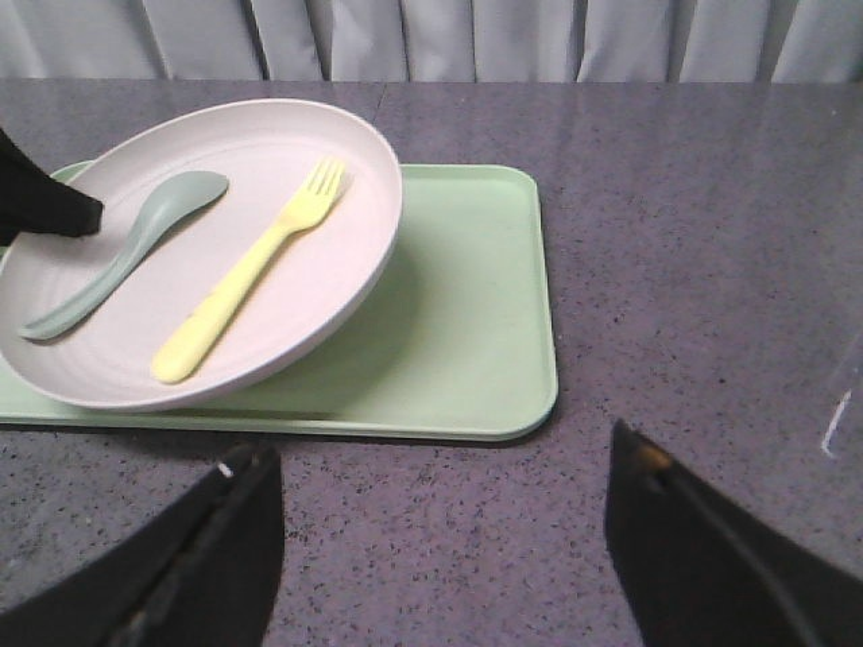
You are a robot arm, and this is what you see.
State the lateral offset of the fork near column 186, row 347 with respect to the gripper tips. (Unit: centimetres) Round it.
Probably 13 centimetres left.
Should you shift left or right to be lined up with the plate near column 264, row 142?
I'd say left.
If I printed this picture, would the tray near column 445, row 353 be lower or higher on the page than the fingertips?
In the picture, the tray near column 445, row 353 appears higher than the fingertips.
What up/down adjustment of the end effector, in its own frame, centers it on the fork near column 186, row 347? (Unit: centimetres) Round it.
It's 7 centimetres down in the gripper's frame.
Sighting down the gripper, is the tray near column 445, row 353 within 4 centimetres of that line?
no
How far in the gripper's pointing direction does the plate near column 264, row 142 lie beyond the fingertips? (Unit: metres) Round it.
It's 0.35 metres.
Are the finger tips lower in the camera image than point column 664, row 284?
Yes.
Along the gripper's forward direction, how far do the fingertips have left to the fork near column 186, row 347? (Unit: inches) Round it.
Approximately 9 inches.
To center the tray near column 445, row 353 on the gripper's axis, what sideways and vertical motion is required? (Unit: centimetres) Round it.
Shift 1 centimetre right and 8 centimetres down.
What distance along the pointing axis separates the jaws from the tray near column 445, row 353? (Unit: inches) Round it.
About 9 inches, forward only.
